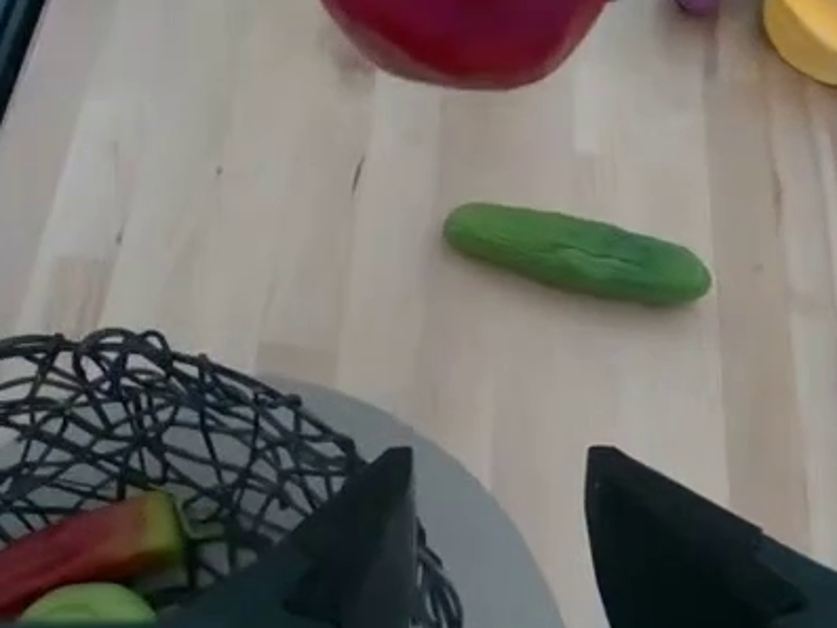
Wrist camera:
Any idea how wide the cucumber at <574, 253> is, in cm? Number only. 4.1
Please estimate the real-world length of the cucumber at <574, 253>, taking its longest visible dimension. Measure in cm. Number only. 16.6
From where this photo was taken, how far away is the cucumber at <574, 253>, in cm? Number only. 40.4
